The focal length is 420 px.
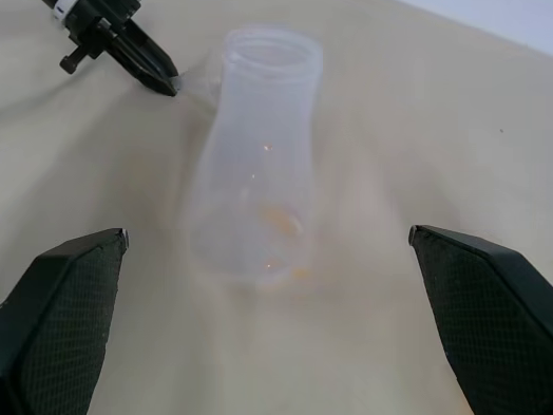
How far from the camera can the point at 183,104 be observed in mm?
338

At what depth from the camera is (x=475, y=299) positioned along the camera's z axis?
7.6cm

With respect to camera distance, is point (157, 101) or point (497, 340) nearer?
point (497, 340)

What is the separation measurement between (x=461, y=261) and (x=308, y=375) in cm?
13.4

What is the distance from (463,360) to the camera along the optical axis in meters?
0.079

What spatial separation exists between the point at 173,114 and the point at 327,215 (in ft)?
0.493

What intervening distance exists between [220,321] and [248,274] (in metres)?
0.034

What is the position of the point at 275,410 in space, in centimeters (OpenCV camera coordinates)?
(0.0, 8.8, 18.0)

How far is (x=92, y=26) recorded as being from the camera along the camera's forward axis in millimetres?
290

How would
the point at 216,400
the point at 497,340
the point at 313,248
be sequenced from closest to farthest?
1. the point at 497,340
2. the point at 216,400
3. the point at 313,248

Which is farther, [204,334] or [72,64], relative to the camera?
[72,64]

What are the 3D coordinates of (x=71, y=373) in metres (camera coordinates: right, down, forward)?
(-0.034, 0.027, 0.066)

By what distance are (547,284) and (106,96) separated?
34.0cm

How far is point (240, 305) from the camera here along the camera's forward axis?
21.7cm

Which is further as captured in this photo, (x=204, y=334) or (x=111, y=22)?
(x=111, y=22)

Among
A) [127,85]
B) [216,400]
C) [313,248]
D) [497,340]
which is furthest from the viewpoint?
[127,85]

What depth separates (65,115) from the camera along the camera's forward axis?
12.27 inches

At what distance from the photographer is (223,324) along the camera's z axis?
0.207m

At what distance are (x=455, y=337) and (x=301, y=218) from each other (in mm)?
187

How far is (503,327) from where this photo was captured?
0.222 ft

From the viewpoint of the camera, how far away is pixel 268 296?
0.223 metres

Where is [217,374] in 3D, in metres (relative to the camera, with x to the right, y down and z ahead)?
(-0.027, 0.076, 0.187)

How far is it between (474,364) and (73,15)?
0.318 metres
